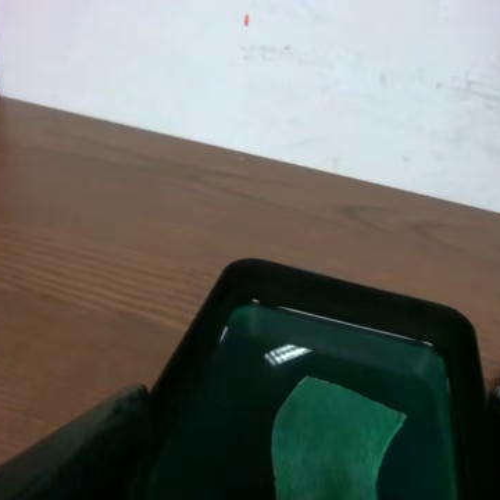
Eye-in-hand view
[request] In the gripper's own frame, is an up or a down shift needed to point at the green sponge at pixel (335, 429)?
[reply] down
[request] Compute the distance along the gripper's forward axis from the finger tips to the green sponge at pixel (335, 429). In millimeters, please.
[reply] 108
